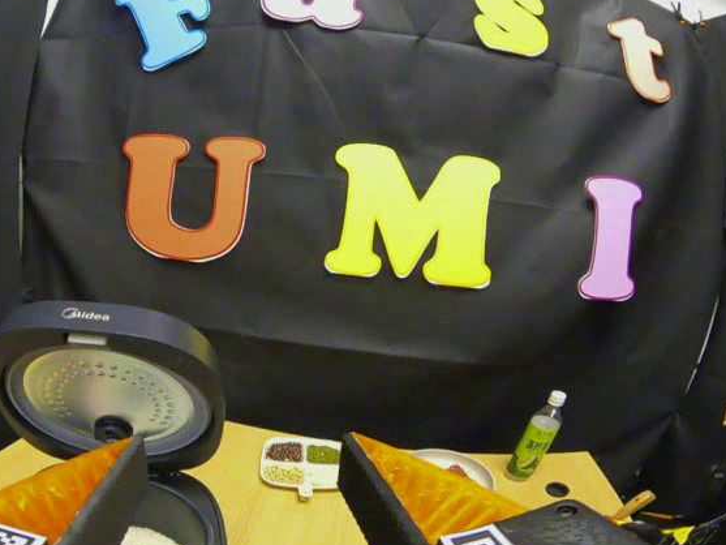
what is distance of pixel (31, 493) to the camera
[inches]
2.8 inches.
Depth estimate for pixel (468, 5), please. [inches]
28.4 inches.
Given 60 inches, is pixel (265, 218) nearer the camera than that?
Yes.
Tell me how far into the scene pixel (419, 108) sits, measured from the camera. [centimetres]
76.3 centimetres.
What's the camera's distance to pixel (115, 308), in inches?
10.1 inches.
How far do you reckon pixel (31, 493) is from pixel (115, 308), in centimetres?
21.0 centimetres.
